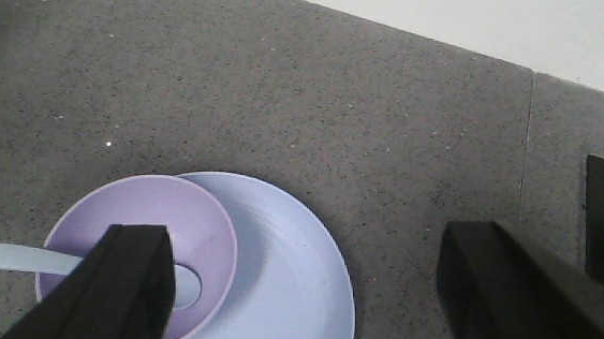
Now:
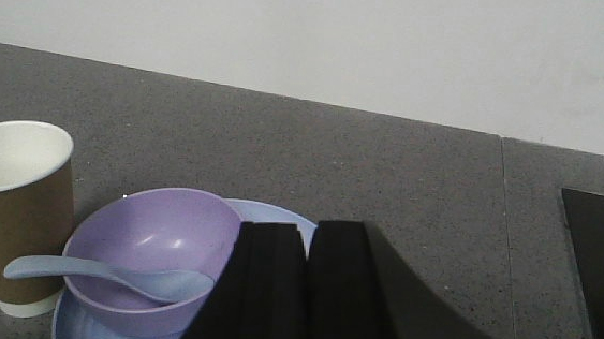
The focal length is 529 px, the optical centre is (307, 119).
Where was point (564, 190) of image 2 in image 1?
[590, 157]
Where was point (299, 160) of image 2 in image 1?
[303, 99]
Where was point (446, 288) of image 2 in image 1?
hidden
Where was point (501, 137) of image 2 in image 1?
[533, 73]
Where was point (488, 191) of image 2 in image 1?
[507, 153]
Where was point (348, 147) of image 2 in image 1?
[359, 81]
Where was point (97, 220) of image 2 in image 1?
[72, 215]
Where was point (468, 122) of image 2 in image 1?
[499, 52]
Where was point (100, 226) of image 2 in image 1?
[77, 219]
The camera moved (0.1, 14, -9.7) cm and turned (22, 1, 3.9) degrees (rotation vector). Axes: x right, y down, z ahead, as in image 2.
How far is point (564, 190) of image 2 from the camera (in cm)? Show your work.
Same point in image 1: (590, 157)
Lens distortion: small
With the camera's turn undone = (590, 157) rotated by (-22, -1, -3.9) degrees = (616, 354)
Parallax in y = 354 - 190 = 164 px
Pixels from centre = 354 - 119 = 235 px
Depth = (focal length × move down - pixels from centre × move ahead) / parallax = (529 × 14 - 235 × (-9.7)) / 164 = (7406 - (-2279.5)) / 164 = 9685.5 / 164 = 59.1 cm
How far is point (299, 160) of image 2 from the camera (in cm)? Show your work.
Same point in image 1: (303, 99)
Lens distortion: small
With the camera's turn undone = (303, 99) rotated by (-22, -1, -3.9) degrees = (299, 310)
Parallax in y = 310 - 160 = 150 px
Pixels from centre = 310 - 119 = 191 px
Depth = (focal length × move down - pixels from centre × move ahead) / parallax = (529 × 14 - 191 × (-9.7)) / 150 = (7406 - (-1852.7)) / 150 = 9258.7 / 150 = 61.7 cm
